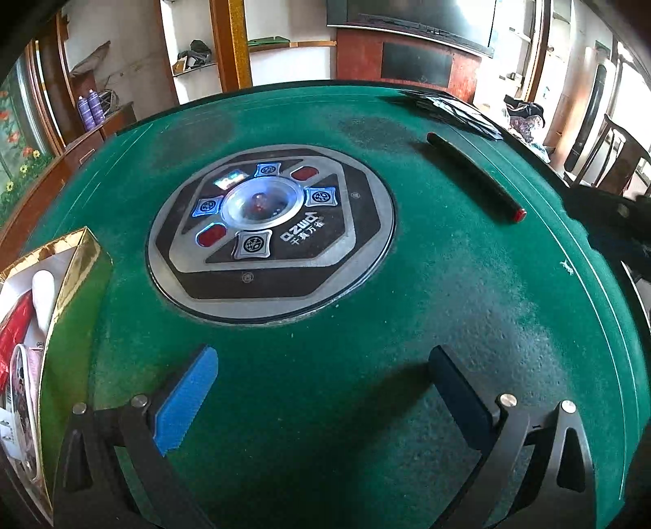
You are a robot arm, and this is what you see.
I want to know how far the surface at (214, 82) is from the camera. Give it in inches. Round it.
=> Roughly 38 in from the viewpoint.
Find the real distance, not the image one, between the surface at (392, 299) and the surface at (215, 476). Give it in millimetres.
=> Around 128 mm, point to point.
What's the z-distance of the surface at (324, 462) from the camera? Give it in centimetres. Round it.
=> Close to 8 cm.
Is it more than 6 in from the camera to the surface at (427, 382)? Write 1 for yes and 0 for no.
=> 0
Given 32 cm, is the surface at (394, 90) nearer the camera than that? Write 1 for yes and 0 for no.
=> 0
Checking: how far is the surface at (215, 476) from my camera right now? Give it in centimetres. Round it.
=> That's 8 cm.
